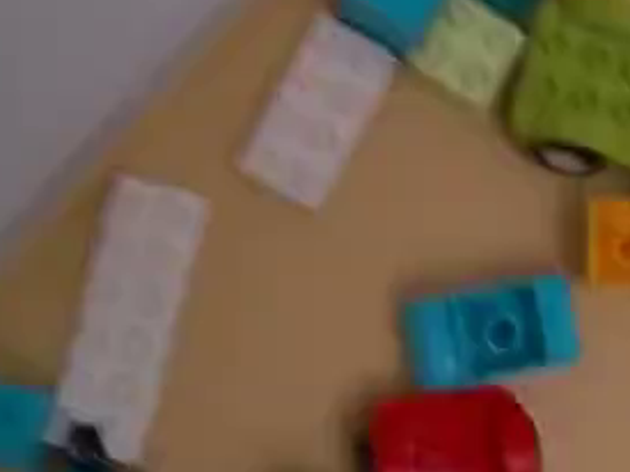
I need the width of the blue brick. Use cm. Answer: around 3.5 centimeters
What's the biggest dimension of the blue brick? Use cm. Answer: around 6.2 centimeters
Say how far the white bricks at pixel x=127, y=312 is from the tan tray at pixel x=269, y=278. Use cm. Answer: around 5.2 centimeters
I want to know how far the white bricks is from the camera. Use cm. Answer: around 31.4 centimeters
